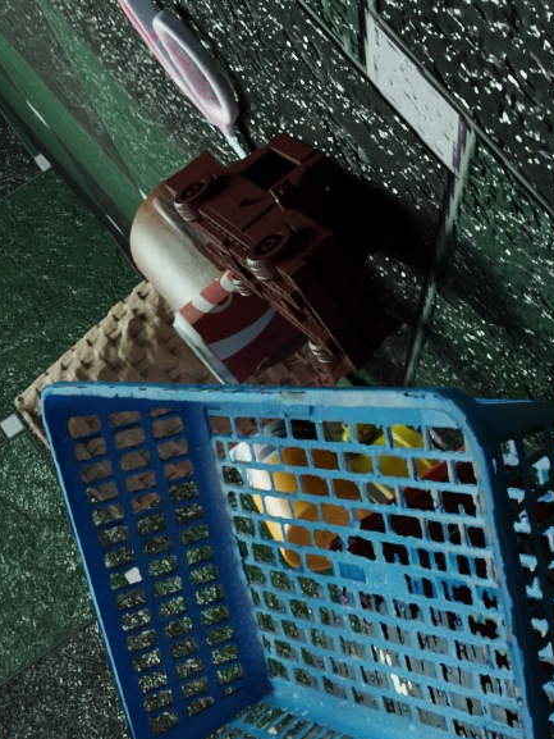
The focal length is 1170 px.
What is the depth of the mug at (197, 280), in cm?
72.4
